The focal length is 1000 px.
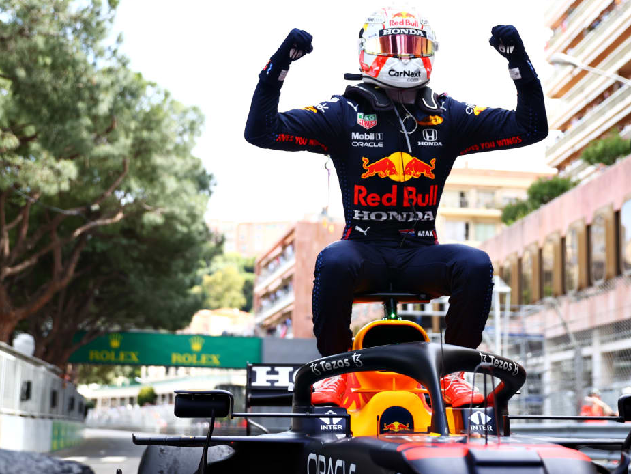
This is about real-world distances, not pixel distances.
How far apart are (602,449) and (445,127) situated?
176cm

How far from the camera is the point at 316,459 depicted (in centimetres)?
322

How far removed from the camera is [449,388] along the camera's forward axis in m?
3.83

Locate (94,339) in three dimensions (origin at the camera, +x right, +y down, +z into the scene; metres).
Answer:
(-10.19, 4.73, 46.27)

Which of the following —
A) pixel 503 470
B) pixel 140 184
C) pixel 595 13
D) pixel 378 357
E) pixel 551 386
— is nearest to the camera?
pixel 503 470

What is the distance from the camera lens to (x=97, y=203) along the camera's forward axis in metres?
29.1

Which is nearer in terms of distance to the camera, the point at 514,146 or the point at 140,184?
the point at 514,146

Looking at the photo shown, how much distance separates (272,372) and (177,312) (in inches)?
1178

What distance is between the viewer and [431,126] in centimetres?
462

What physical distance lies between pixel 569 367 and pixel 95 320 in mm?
26783

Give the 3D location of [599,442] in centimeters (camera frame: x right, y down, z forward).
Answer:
(97, 70, 341)

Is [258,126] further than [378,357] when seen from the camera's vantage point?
Yes

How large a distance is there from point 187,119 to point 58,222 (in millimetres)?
5767

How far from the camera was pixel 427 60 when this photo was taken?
4.63 m

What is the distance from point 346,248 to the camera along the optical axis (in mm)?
4237

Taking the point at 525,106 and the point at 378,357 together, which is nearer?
the point at 378,357

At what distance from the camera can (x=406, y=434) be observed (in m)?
2.98

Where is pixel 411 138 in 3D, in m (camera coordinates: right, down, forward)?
(0.44, -0.45, 4.57)

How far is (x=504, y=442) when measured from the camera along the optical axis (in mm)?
2545

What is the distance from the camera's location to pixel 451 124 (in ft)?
15.3

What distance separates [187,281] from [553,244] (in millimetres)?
14783

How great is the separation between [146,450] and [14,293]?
1450 inches

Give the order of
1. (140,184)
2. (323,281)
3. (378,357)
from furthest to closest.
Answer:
(140,184)
(323,281)
(378,357)
